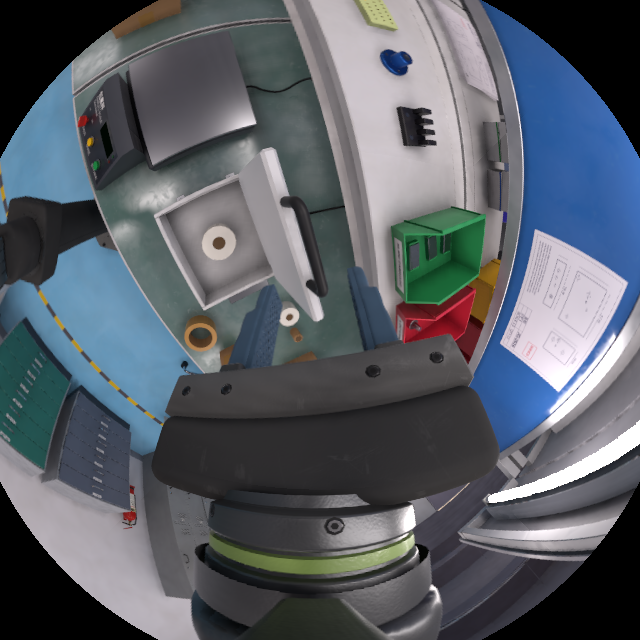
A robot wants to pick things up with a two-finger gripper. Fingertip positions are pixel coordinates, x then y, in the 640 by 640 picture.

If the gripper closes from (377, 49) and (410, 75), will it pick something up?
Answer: Yes

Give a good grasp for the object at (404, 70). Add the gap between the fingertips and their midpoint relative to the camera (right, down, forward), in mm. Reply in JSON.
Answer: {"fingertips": [[381, 46], [405, 77]], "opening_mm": 68, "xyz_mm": [115, -401, 142]}

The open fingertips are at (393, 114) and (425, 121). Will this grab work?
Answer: Yes

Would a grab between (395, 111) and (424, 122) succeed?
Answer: Yes

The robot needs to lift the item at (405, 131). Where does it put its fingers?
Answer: [[410, 103], [416, 151]]

